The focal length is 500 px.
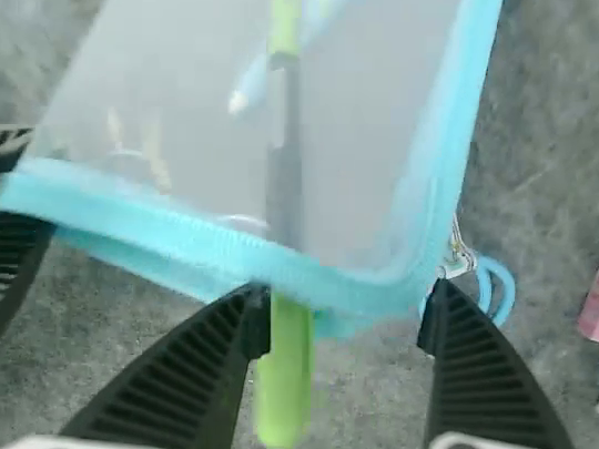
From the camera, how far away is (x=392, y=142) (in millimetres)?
226

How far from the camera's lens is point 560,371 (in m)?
0.26

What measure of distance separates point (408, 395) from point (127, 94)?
0.686 feet

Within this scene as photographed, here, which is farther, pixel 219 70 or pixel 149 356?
pixel 219 70

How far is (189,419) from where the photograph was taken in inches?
3.42

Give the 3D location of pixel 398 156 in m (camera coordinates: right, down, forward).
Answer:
(0.045, -0.031, 0.226)

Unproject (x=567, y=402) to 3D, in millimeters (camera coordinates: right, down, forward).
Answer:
(142, 94, 264)

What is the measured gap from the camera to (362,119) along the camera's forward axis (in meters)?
0.23

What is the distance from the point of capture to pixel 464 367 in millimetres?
98

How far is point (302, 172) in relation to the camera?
226 millimetres

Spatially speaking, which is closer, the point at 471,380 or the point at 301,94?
the point at 471,380

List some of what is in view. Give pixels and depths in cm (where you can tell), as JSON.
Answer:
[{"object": "green pen", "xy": [285, 379]}, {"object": "pouch", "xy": [278, 113], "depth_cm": 22.5}]

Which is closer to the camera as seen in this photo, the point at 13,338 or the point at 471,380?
the point at 471,380

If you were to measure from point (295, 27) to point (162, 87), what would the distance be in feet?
0.23

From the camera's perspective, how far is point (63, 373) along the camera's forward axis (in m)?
0.27

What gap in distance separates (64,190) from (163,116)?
9.2 centimetres

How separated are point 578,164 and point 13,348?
0.995 ft

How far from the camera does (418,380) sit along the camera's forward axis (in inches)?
10.38
